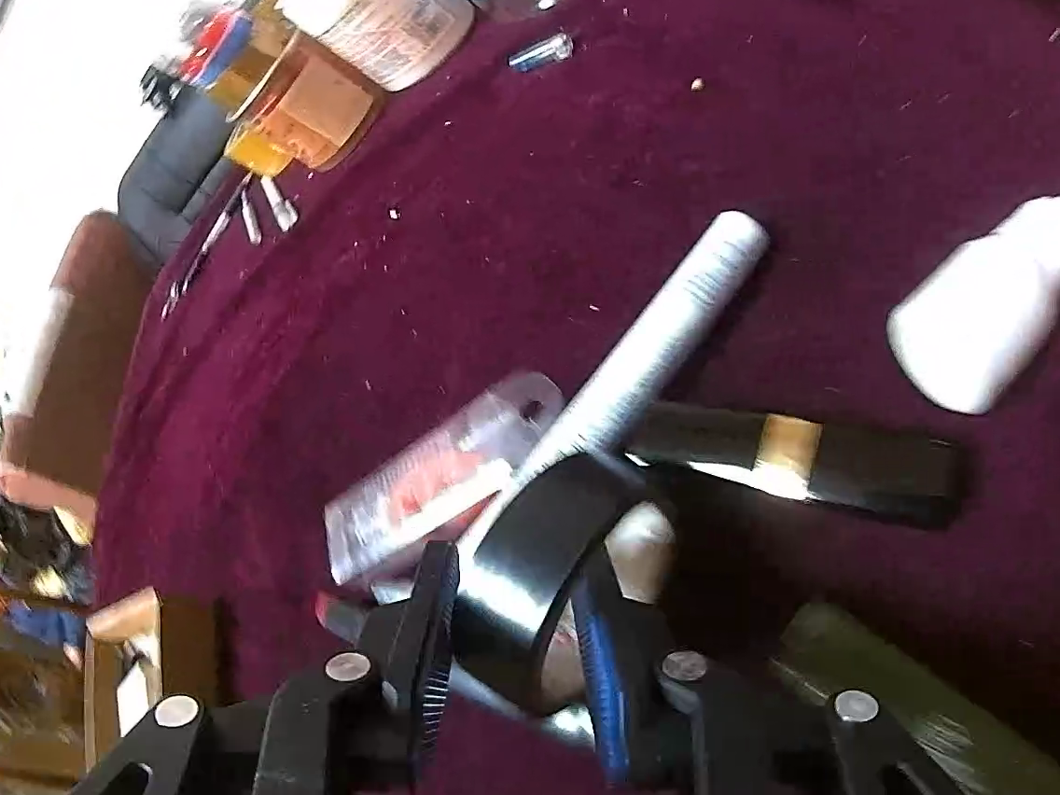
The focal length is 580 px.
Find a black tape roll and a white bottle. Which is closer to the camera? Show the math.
Black tape roll: pixel (549, 531), depth ≈ 10.6 cm
White bottle: pixel (979, 316), depth ≈ 8.2 cm
Compare the depths: 8.2 < 10.6
Answer: white bottle
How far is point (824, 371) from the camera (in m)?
0.122
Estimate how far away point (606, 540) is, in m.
0.106
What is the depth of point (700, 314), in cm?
13.7
